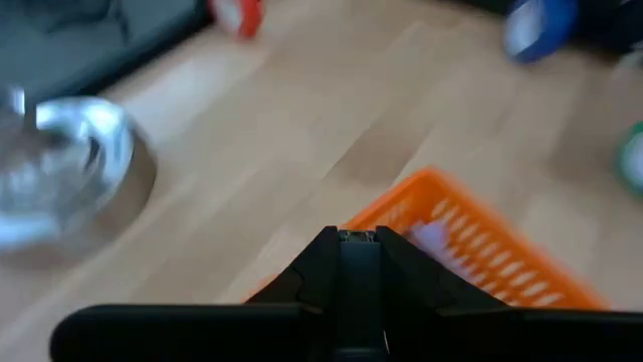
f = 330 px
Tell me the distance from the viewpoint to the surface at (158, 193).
Around 25.4 centimetres
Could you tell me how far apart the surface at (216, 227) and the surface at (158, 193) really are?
Around 6.0 centimetres
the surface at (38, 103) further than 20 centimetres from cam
Yes
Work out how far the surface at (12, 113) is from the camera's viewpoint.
Around 18.9 centimetres
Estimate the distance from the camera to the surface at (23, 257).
Around 20.6 centimetres
